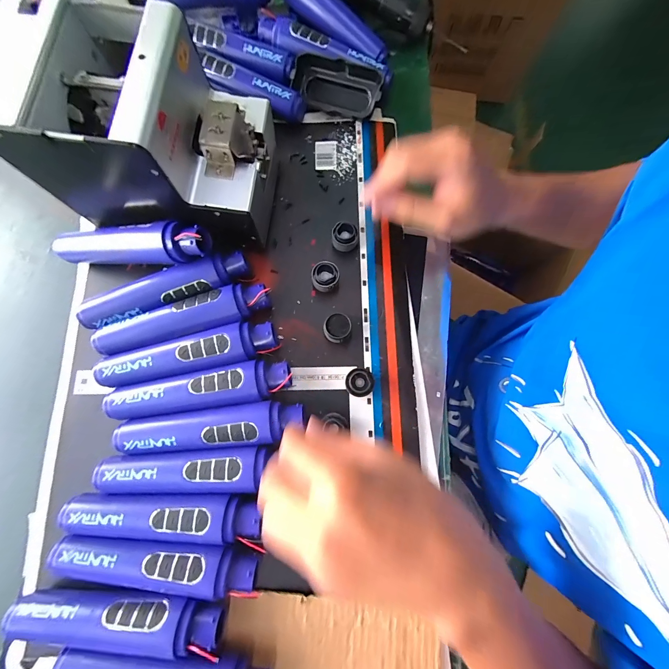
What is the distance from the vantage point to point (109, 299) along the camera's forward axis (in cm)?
29.6

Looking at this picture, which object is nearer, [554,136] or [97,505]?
[97,505]

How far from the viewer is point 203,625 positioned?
24.4cm

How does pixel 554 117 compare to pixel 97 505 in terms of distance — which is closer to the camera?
pixel 97 505

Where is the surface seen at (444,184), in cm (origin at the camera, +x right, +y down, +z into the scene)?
(9.3, -12.6, 25.1)

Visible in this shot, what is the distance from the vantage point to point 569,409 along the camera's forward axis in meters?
0.263

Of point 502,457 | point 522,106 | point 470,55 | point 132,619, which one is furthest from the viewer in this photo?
point 522,106

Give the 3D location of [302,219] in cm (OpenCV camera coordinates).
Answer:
(-3.8, -13.5, 35.0)

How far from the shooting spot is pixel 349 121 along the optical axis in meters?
0.372

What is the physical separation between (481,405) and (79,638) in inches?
17.03

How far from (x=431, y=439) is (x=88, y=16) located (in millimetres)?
457

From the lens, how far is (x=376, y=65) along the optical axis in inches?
14.20

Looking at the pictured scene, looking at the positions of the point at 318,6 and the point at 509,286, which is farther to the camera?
the point at 509,286

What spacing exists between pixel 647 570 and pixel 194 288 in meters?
0.414

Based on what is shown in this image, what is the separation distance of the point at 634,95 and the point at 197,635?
2.128 meters

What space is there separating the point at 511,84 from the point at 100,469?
173.7 centimetres

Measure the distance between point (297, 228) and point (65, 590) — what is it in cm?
40.8

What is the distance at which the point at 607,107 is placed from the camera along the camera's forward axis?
1.278 meters

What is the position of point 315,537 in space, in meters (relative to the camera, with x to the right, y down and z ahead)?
(-0.010, 0.108, 0.159)

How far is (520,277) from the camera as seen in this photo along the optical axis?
1.088 meters

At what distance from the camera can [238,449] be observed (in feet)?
0.891

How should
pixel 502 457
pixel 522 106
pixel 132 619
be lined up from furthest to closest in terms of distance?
pixel 522 106 > pixel 502 457 > pixel 132 619

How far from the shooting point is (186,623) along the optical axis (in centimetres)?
24.0
